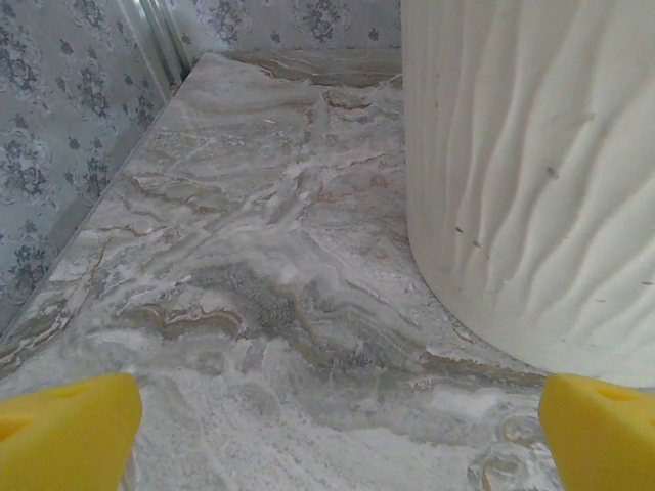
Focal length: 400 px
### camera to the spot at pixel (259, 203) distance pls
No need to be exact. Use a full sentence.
In camera coordinates, the spot at pixel (259, 203) has a depth of 32 centimeters.

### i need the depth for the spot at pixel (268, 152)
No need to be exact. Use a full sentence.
The distance from the camera to the spot at pixel (268, 152) is 36 centimeters.

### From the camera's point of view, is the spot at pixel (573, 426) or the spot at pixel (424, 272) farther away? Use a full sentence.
Of the spot at pixel (424, 272) and the spot at pixel (573, 426), the more distant from the viewpoint is the spot at pixel (424, 272).

